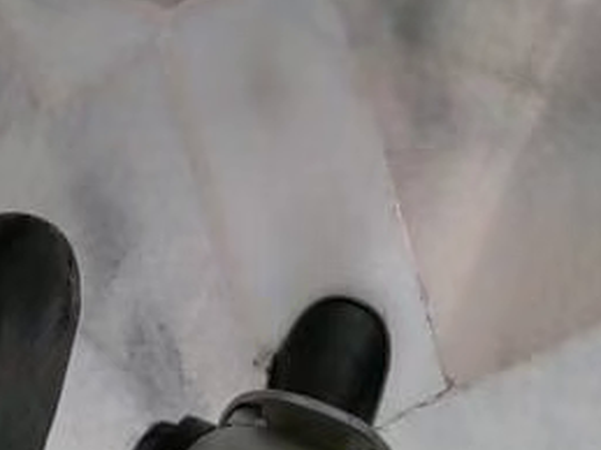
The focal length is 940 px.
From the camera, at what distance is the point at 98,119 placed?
24.26 inches

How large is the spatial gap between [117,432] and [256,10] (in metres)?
0.297

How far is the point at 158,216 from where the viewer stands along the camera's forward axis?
2.028ft

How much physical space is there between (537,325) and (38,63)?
0.371 metres

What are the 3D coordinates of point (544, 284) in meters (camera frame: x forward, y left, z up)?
(0.613, -0.155, -0.037)

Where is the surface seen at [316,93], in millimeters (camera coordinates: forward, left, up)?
(612, -10, 86)

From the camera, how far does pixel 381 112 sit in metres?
0.612

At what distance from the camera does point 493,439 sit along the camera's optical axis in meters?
0.618

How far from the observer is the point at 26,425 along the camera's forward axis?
3.31 inches

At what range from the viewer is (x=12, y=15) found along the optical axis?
61.4 centimetres

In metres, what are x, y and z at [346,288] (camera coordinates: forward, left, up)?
(0.617, -0.029, -0.041)

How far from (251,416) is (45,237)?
37.0 centimetres

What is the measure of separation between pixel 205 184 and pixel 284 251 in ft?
0.225

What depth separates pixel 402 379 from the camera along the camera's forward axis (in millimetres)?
618

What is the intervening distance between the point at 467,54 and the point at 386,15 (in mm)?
59

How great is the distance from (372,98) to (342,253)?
0.340 feet

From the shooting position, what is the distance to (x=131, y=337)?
2.042 feet

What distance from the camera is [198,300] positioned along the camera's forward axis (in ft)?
2.034
